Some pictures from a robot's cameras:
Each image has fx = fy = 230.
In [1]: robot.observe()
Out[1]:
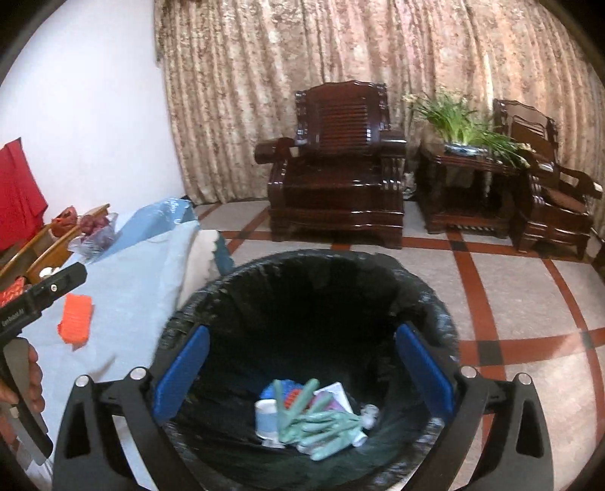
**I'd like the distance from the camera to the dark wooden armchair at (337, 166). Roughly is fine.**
153 centimetres.

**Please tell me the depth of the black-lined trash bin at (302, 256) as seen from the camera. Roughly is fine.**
35 centimetres.

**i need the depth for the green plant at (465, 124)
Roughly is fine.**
98 centimetres.

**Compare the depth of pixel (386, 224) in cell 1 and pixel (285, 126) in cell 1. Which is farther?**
Pixel (285, 126) in cell 1.

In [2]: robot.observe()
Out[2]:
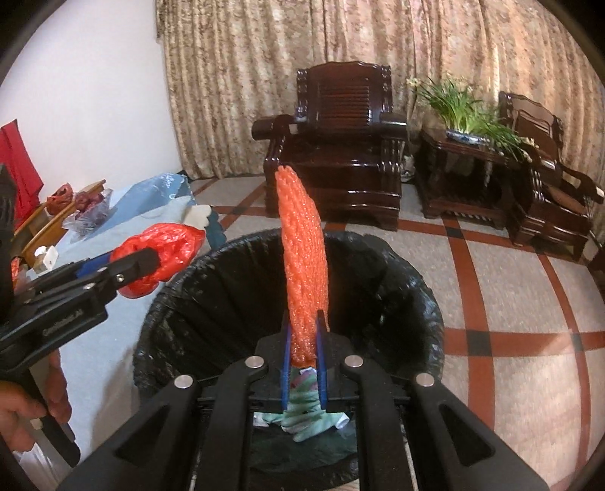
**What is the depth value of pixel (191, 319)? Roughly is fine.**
29 centimetres.

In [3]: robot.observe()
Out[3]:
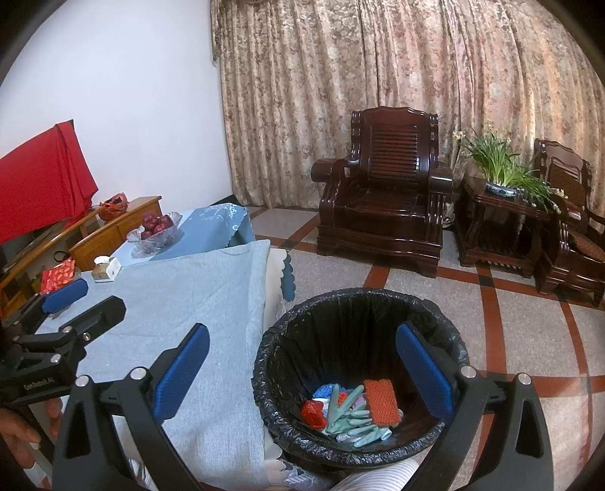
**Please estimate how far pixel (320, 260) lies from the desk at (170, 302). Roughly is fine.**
113 centimetres.

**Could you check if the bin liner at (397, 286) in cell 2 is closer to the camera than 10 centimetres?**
No.

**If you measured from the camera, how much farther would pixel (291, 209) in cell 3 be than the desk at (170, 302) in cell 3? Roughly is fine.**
195 centimetres.

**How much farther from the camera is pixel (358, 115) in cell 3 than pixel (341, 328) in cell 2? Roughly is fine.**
121 centimetres.

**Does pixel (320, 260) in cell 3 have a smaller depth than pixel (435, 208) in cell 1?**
No.

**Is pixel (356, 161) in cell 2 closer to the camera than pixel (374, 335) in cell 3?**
No.

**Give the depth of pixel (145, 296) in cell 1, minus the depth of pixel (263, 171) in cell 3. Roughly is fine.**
-198 centimetres.

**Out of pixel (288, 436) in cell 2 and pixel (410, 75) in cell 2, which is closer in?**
Pixel (288, 436) in cell 2.

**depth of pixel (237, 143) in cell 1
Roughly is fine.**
202 centimetres.

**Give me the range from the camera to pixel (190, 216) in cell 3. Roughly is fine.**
110 centimetres.

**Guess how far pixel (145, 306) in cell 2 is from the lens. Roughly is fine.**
27 centimetres.

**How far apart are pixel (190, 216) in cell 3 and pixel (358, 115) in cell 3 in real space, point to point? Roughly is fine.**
146 centimetres.

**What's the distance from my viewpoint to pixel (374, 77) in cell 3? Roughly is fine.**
140 centimetres.

